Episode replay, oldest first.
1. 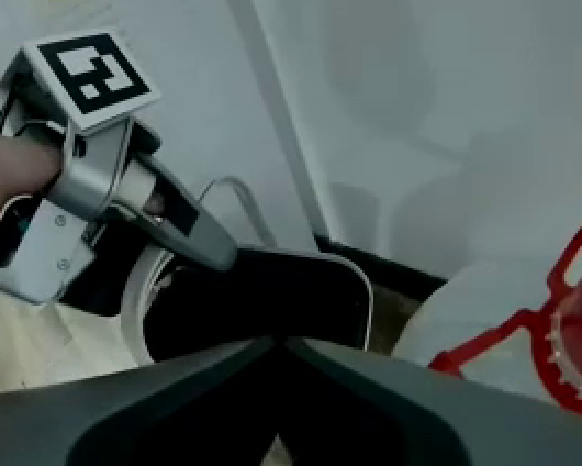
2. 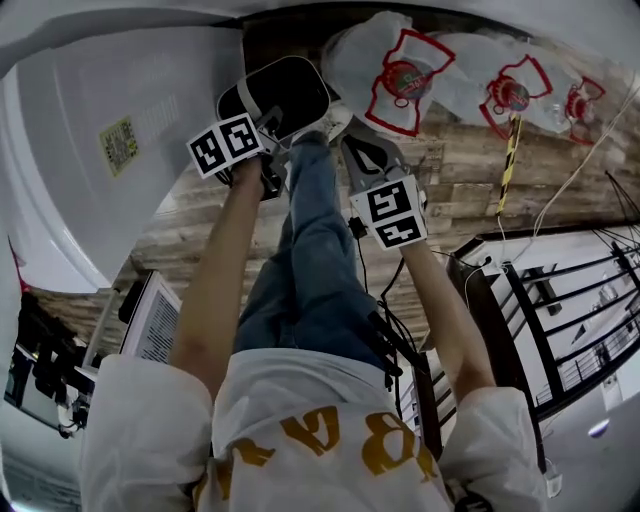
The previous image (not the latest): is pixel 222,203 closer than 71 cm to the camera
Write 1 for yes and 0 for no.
1
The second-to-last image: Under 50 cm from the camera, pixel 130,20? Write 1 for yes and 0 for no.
1
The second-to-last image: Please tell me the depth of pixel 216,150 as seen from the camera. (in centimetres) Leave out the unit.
38.8
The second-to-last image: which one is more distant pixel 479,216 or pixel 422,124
pixel 479,216
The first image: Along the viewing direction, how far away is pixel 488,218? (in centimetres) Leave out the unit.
38.3
